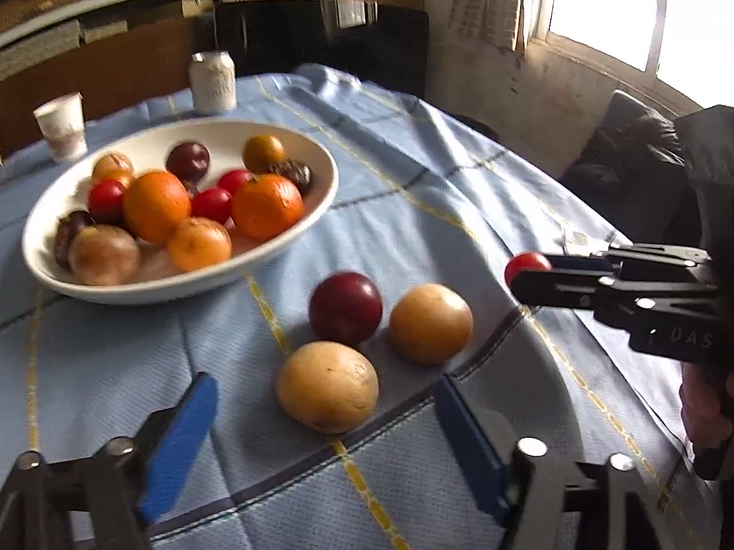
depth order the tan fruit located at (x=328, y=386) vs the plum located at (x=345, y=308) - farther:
the plum
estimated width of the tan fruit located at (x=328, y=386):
4.3cm
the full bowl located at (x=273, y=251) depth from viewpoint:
18.4cm
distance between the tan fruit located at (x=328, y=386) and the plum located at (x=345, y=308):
4.6cm
